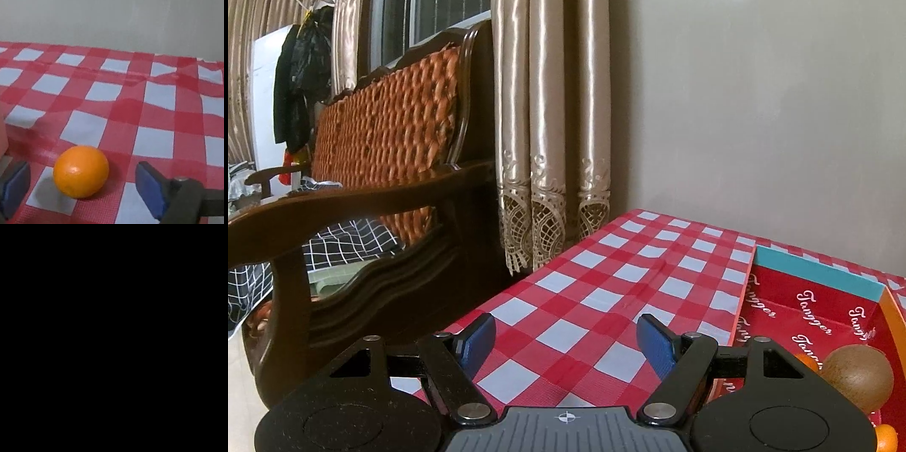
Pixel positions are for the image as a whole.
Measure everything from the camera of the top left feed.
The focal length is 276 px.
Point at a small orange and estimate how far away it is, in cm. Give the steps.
Position in the image: (81, 171)
Edge pixels: (65, 194), (96, 148)
Apparent size = √((96 − 65)² + (194 − 148)²) = 55 px
True size ≈ 3.3 cm
Distance from the camera = focal length × true size / apparent size = 276 × 3.3 / 55 = 16.6 cm
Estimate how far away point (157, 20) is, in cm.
35.7
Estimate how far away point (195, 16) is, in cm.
33.7
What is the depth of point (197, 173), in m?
0.174
